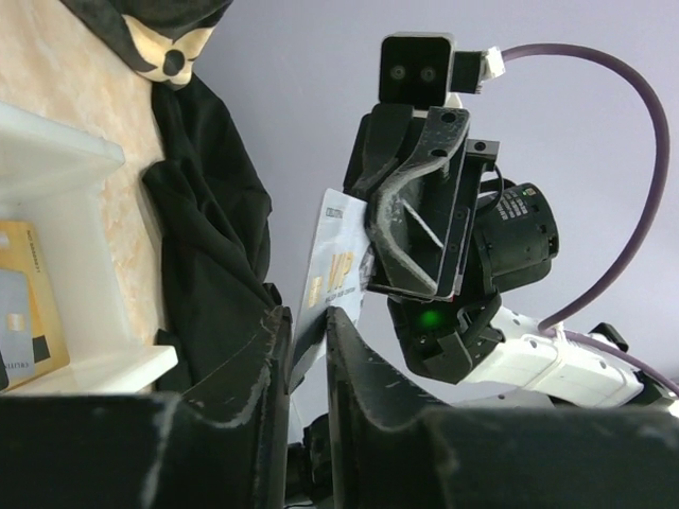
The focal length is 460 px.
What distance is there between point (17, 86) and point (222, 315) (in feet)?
0.819

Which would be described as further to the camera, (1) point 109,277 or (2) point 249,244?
(2) point 249,244

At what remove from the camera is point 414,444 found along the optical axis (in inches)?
1.32

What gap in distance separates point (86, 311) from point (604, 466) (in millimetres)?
280

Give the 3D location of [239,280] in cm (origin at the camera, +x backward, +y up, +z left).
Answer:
(-46.4, -2.7, 10.3)

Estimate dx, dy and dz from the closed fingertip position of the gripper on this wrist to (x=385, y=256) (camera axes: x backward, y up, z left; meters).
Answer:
(-0.037, 0.019, -0.029)

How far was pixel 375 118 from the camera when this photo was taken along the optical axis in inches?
9.87

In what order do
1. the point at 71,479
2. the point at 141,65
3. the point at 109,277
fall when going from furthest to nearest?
the point at 141,65 > the point at 109,277 > the point at 71,479

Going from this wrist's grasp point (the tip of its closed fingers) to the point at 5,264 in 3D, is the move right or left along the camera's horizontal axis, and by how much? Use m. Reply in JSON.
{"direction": "left", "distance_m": 0.162}

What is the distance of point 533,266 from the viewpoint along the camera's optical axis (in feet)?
1.091

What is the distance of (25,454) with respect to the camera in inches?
1.20

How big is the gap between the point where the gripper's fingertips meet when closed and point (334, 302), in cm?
1.0

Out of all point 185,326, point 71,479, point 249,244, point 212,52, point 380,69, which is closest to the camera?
point 71,479

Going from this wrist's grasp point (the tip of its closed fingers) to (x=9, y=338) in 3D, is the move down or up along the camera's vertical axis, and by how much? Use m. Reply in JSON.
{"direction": "down", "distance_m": 0.022}

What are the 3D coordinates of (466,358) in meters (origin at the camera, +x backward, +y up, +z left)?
(-0.347, -0.078, -0.093)

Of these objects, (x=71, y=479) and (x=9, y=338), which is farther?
(x=9, y=338)

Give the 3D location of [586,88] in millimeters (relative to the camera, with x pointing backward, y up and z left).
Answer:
(-681, 239, -354)

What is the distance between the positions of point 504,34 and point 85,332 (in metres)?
0.659

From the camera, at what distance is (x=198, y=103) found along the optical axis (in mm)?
593

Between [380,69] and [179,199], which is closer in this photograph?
[380,69]

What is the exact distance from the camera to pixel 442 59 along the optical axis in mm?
267

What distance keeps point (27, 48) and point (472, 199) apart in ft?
1.035

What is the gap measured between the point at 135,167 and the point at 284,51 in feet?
1.087

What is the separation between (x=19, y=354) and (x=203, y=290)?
0.214 metres

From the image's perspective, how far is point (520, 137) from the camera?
699 millimetres

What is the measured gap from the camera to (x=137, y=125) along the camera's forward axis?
0.464 m

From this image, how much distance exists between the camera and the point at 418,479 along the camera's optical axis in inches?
1.26
